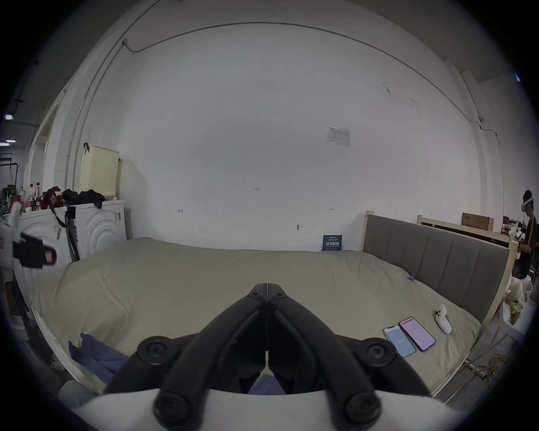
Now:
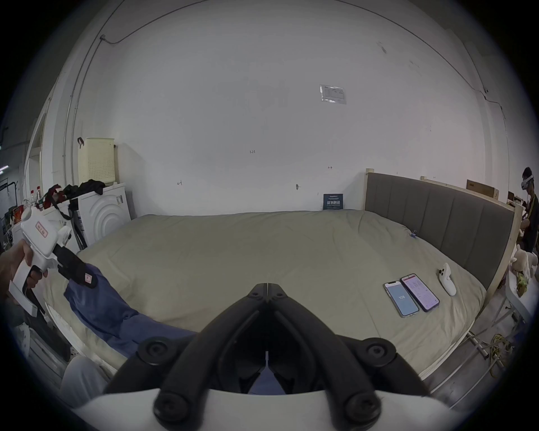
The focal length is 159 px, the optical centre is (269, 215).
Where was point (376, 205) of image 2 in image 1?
[375, 246]
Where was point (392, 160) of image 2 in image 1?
[391, 200]
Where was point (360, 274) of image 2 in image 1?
[361, 320]
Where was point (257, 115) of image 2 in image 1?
[264, 152]
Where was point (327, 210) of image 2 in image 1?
[326, 251]
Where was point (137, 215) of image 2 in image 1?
[133, 236]
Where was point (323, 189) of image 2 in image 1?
[323, 230]
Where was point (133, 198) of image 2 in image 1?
[131, 217]
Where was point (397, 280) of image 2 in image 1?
[395, 325]
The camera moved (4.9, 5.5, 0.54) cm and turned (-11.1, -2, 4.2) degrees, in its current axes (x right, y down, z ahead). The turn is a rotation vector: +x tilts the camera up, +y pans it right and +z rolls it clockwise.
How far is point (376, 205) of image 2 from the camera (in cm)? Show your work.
Match in image 1: (375, 246)
Lens distortion: too large to triangulate
Depth ≈ 97.6 cm
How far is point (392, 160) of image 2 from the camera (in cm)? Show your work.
Match in image 1: (391, 200)
Lens distortion: too large to triangulate
Depth ≈ 112.2 cm
